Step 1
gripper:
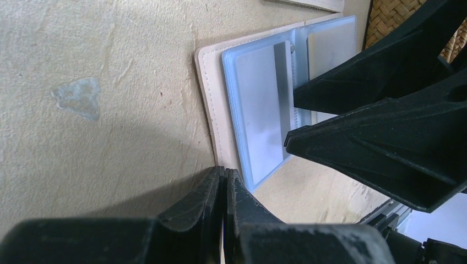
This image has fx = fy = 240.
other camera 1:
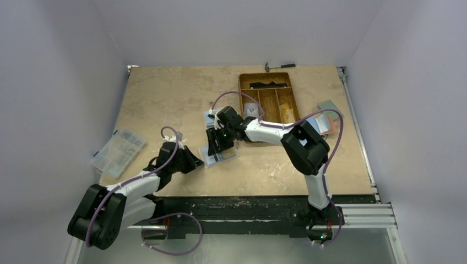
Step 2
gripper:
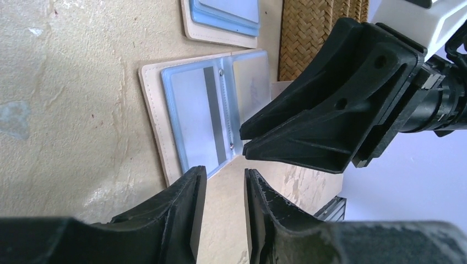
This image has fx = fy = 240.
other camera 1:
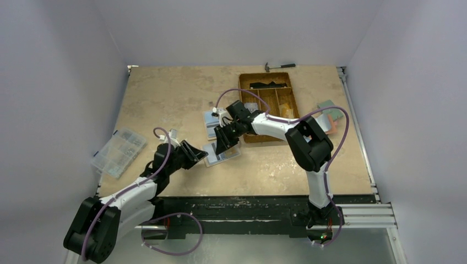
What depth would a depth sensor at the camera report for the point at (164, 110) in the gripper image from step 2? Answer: ~16.5 cm
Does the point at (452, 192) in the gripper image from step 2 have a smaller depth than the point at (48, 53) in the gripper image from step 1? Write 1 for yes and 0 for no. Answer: 0
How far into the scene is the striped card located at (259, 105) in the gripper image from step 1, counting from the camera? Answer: ~15.4 cm
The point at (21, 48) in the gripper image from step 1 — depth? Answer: ~8.1 cm
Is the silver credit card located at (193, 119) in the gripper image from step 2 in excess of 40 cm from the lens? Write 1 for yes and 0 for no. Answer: 0
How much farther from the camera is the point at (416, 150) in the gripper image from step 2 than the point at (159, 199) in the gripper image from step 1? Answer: 52.7 cm
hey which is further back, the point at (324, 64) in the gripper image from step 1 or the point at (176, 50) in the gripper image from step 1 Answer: the point at (324, 64) in the gripper image from step 1
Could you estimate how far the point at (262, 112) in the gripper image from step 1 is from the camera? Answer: ~15.8 cm
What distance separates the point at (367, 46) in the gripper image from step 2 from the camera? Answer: ~16.6 cm
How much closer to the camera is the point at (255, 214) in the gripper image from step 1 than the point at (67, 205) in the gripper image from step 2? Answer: 5.1 cm
